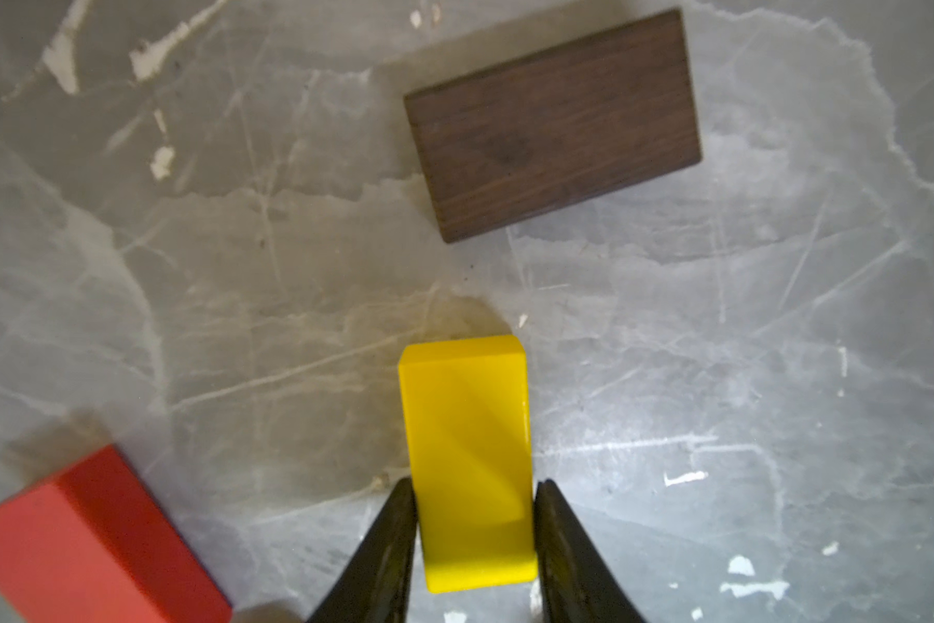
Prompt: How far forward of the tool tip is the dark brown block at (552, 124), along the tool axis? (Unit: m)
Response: 0.020

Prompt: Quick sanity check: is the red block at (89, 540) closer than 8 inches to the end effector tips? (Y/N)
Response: Y

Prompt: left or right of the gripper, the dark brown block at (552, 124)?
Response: right

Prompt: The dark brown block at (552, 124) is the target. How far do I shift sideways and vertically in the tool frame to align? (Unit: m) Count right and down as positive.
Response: (0.017, -0.086)

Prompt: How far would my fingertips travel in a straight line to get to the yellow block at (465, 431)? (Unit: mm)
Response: 24

